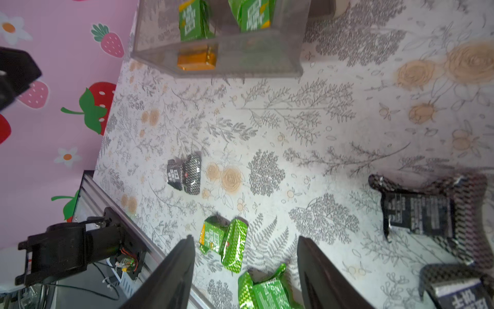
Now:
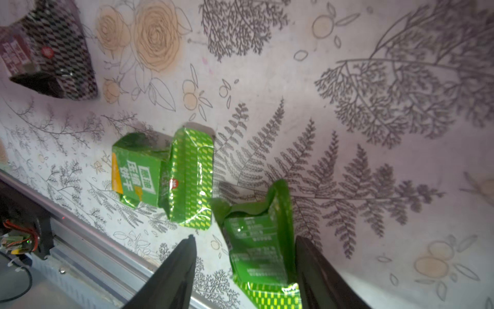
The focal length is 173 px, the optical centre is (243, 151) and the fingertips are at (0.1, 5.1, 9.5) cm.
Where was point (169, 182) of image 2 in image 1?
[225, 243]
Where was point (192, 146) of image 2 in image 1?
[238, 227]
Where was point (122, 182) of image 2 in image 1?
[205, 238]
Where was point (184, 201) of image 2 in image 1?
[229, 254]
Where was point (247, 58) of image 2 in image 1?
[264, 197]
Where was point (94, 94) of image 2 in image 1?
[197, 193]
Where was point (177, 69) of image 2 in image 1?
[237, 193]
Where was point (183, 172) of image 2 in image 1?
[231, 239]
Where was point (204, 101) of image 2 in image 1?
[245, 208]
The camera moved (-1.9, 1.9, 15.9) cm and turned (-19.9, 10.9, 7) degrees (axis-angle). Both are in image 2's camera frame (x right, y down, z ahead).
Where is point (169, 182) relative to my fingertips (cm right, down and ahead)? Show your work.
Same point in image 1: (225, 243)
Lens distortion: small, but non-square pixels can throw off triangulation
Estimated depth ≈ 11.7 cm
Right of the camera ≈ -5.0 cm
Down from the camera ≈ 1.9 cm
Offset = (right, down, depth) − fingertips = (-5.0, 1.9, 11.7) − (0.1, 5.1, 9.5) = (-5.1, -3.2, 2.2) cm
Is that point where the fingertips would close? no
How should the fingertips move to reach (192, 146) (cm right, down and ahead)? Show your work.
Same point in image 1: (238, 227)
Lens distortion: small, but non-square pixels can throw off triangulation
Estimated depth ≈ 11.2 cm
Right of the camera = (x − centre x) × depth / focal length = (192 − 243) × 11.2 / 173 = -3.3 cm
Down from the camera = (y − centre y) × depth / focal length = (146 − 151) × 11.2 / 173 = -0.3 cm
Offset = (right, down, depth) − fingertips = (-3.3, -0.3, 11.2) − (0.1, 5.1, 9.5) = (-3.4, -5.4, 1.7) cm
Is that point where the fingertips would close? no
